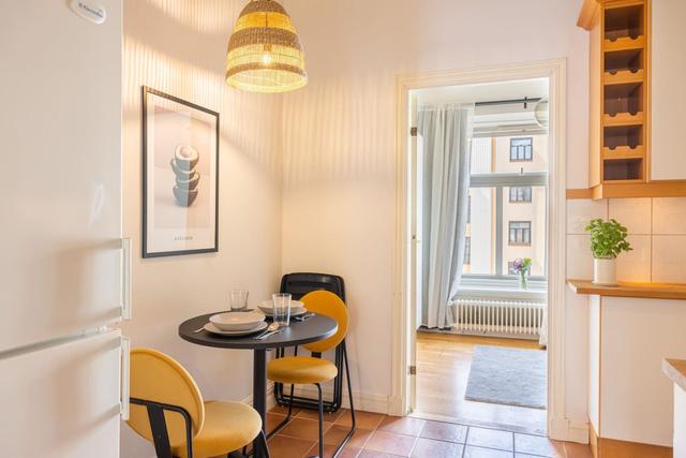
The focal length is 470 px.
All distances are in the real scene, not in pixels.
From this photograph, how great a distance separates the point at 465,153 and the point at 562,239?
264 cm

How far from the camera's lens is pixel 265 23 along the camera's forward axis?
77.8 inches

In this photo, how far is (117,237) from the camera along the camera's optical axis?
118 cm

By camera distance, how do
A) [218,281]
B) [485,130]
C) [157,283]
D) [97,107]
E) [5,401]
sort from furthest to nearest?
[485,130] > [218,281] > [157,283] > [97,107] > [5,401]

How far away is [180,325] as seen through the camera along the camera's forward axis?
222 cm

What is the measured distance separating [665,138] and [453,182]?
9.57 feet

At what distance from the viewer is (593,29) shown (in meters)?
2.65

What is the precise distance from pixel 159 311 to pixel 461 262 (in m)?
3.81

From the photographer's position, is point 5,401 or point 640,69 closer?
point 5,401

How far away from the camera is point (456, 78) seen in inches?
117

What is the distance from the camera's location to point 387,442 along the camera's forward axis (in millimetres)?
2736

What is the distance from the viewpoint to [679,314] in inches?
89.9

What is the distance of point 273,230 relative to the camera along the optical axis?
3.31m

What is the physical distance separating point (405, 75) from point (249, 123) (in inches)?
41.6

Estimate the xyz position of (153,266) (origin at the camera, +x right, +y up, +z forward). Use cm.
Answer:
(-88, -18, 221)

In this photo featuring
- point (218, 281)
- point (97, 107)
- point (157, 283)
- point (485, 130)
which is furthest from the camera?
point (485, 130)

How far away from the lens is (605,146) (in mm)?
2662

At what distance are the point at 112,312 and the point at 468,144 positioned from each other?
15.4ft

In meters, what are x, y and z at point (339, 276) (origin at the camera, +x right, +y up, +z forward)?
(-0.03, -0.32, 3.26)

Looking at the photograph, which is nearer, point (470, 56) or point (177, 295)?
point (177, 295)

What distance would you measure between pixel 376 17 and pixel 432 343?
332 cm

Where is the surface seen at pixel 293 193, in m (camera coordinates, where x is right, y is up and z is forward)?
(-0.36, 0.25, 3.39)
